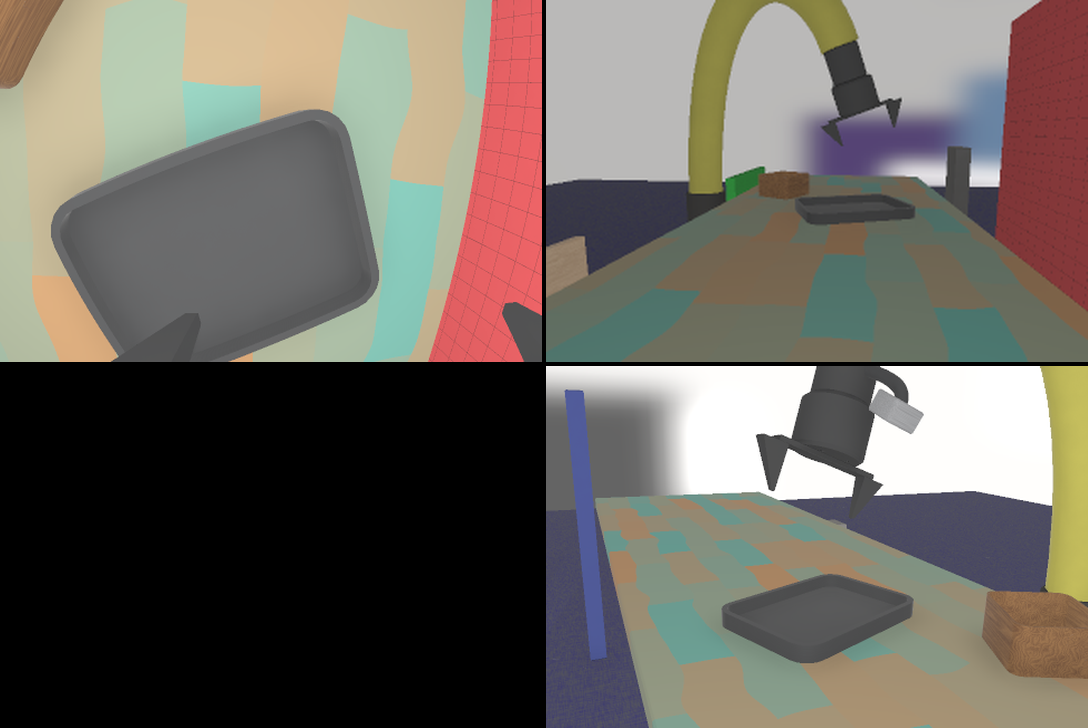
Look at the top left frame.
[INFO] measured depth of the bin @ (11, 35) (cm): 11.9
[INFO] tool-frame planar fingertip move to the bin @ (11, 35) (cm; count right and down as positive): -18.5, -12.1
